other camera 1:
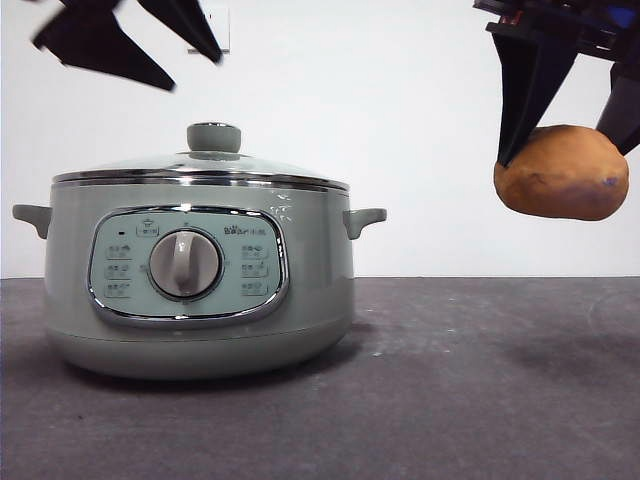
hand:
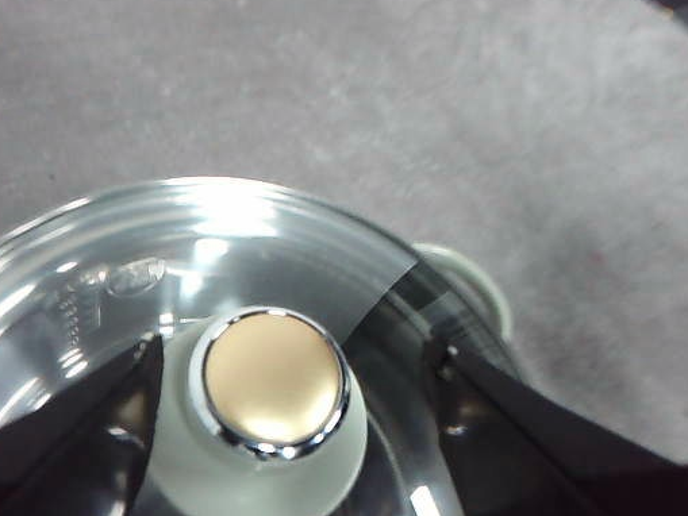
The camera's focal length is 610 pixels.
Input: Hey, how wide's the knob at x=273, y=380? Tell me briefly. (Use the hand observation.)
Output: roughly 0.040 m
